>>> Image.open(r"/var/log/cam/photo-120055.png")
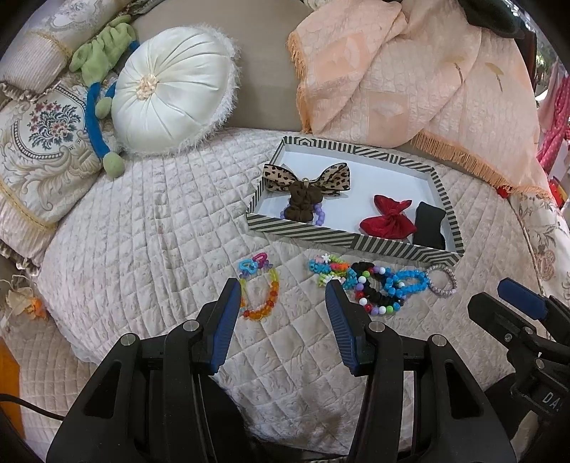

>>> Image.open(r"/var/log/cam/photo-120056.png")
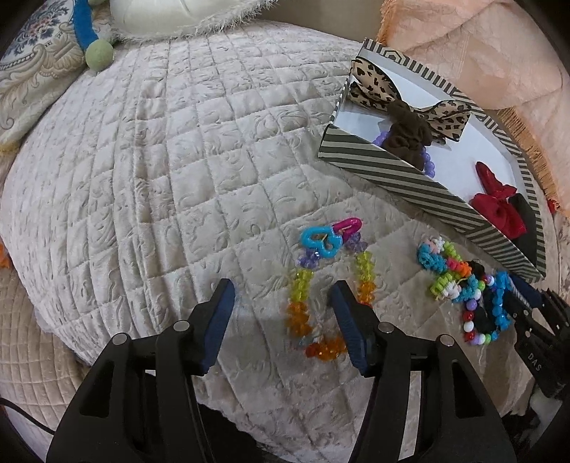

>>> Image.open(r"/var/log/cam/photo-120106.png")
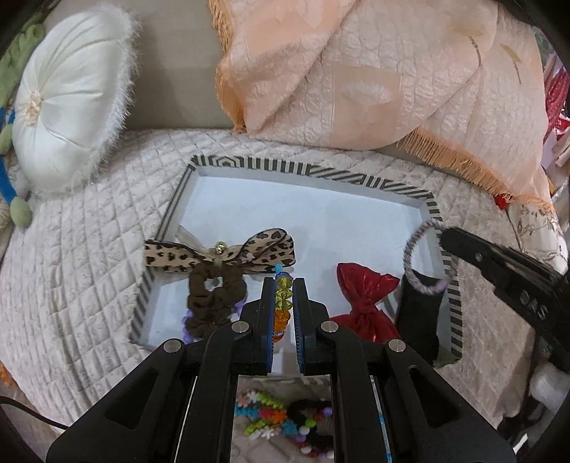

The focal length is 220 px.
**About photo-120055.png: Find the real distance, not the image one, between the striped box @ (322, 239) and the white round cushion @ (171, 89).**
18.2 inches.

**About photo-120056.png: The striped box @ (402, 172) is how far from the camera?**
5.0 inches.

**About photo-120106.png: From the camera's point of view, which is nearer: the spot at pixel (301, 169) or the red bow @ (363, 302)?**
The red bow @ (363, 302).

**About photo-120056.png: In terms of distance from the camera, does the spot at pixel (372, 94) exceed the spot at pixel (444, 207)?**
Yep.

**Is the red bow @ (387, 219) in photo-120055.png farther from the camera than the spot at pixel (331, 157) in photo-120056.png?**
Yep.

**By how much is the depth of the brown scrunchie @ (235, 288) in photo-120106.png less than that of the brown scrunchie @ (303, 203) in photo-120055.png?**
5.2 inches.

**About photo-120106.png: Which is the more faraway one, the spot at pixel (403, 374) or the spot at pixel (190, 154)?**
The spot at pixel (190, 154).

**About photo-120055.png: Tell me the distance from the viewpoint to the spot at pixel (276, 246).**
11.9 inches.

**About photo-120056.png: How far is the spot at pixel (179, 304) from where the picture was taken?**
4.5 inches.

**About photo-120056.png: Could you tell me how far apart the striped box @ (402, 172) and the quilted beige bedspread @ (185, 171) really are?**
5.9 inches.

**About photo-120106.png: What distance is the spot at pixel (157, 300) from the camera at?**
7.6 inches.

